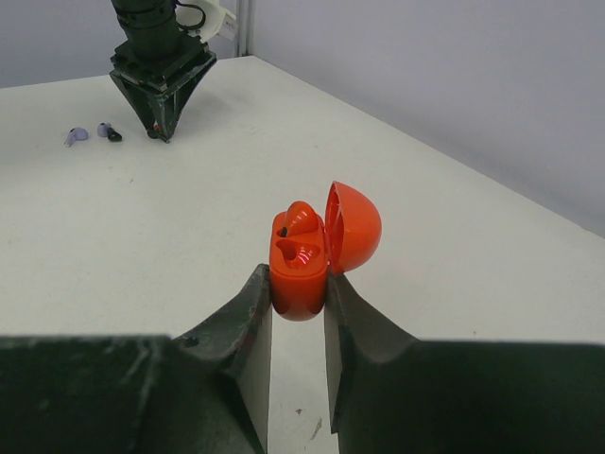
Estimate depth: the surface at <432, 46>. 56.9 cm
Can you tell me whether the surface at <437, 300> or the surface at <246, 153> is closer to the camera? the surface at <437, 300>
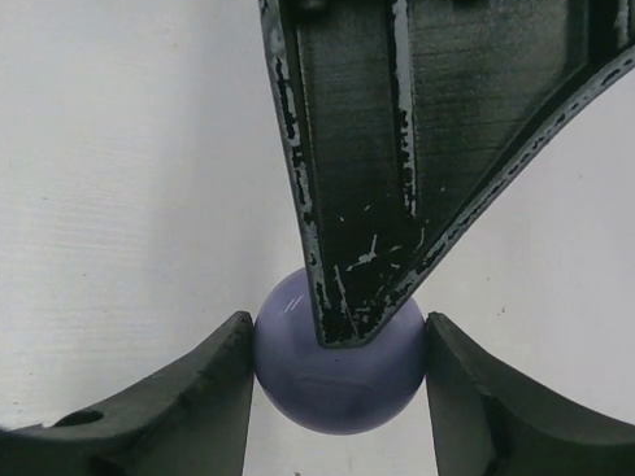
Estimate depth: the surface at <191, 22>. 35.2 cm
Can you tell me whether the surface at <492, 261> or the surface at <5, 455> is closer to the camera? the surface at <5, 455>
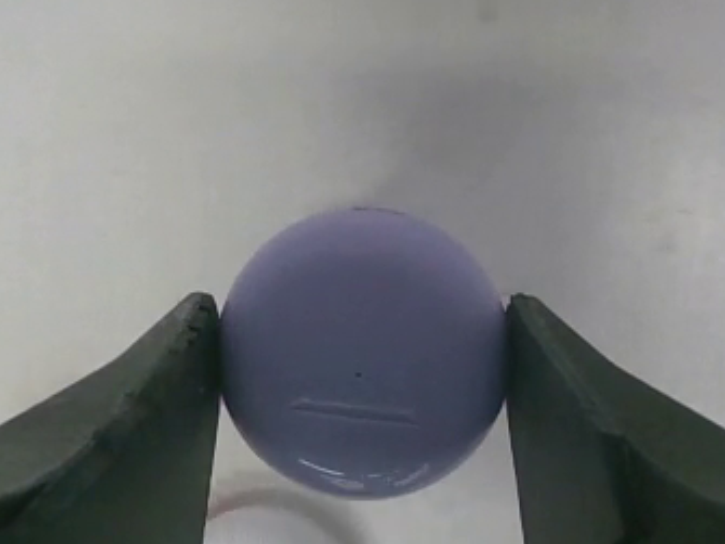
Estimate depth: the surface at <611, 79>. 18.3 cm
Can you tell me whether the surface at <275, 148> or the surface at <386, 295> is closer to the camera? the surface at <386, 295>
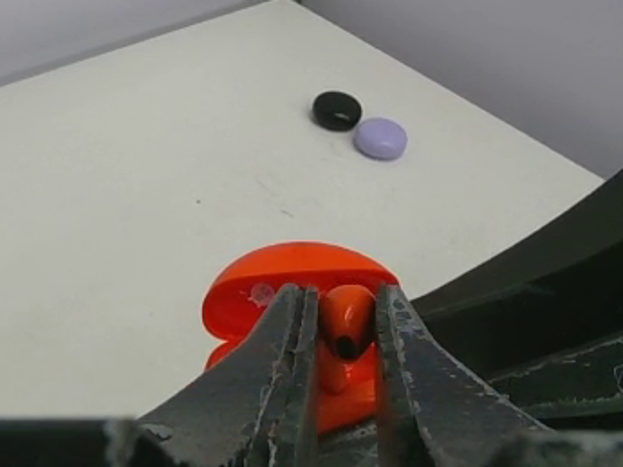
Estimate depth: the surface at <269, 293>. 16.6 cm
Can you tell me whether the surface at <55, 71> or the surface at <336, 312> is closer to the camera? the surface at <336, 312>
